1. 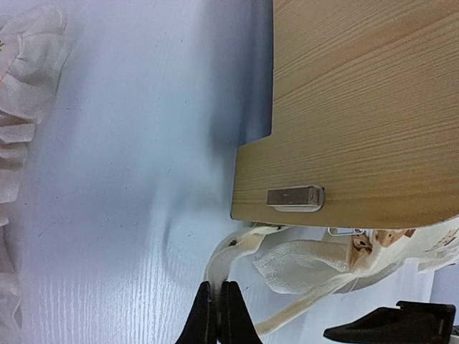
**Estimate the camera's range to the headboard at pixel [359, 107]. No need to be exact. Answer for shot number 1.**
11 cm

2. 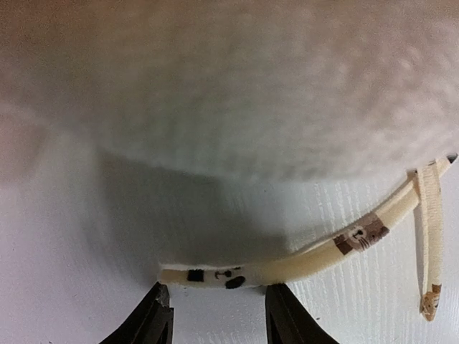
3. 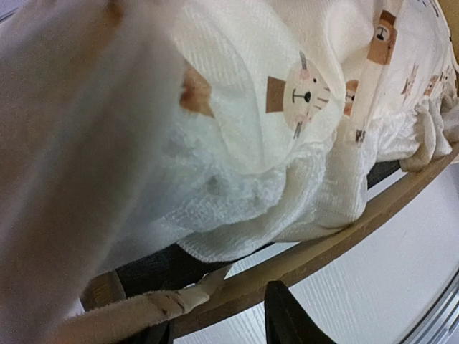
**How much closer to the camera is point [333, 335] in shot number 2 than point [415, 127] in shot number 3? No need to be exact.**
9 cm

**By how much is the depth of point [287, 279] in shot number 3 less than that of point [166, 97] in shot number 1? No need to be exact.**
6 cm

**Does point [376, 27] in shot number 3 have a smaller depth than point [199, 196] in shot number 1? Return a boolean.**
true

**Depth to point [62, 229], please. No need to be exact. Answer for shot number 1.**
14 cm

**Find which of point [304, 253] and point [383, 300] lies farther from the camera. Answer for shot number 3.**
point [383, 300]

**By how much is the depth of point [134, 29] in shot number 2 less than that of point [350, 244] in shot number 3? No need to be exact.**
5 cm

